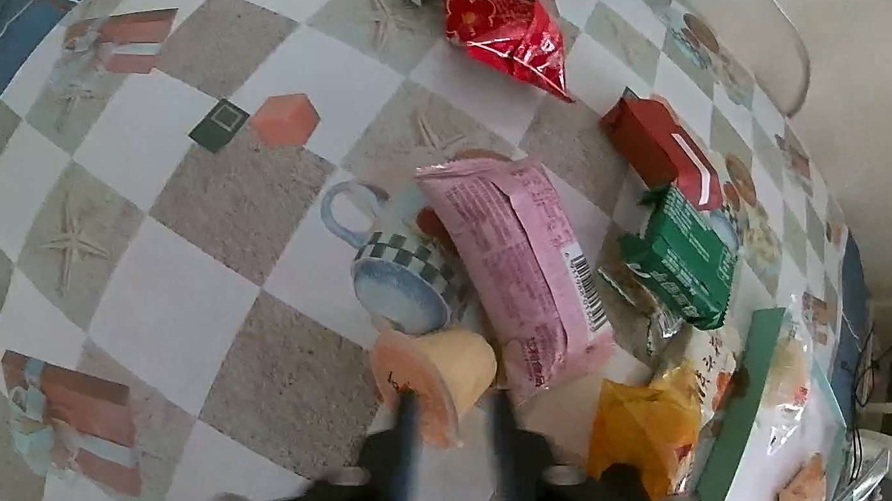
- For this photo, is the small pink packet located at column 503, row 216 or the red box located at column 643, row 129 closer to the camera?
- The small pink packet is nearer.
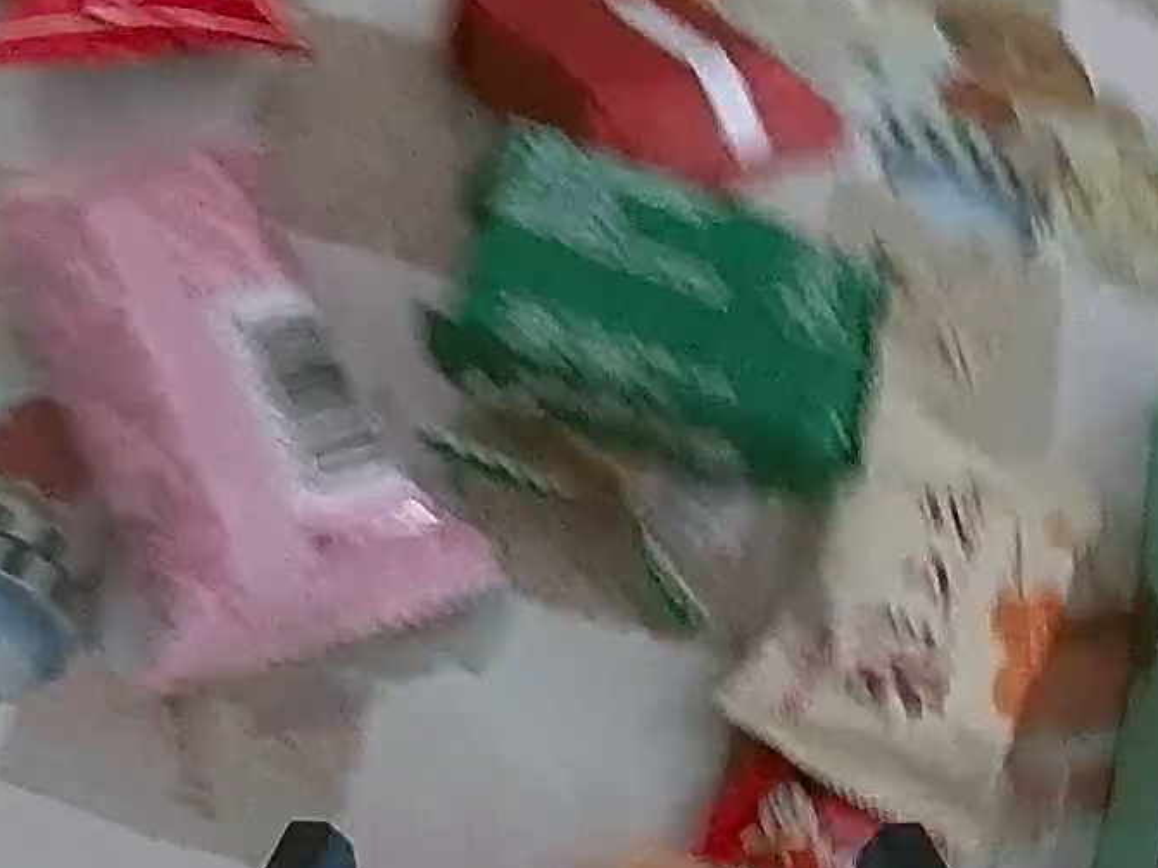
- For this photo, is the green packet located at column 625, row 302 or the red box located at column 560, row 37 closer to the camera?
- The green packet is nearer.
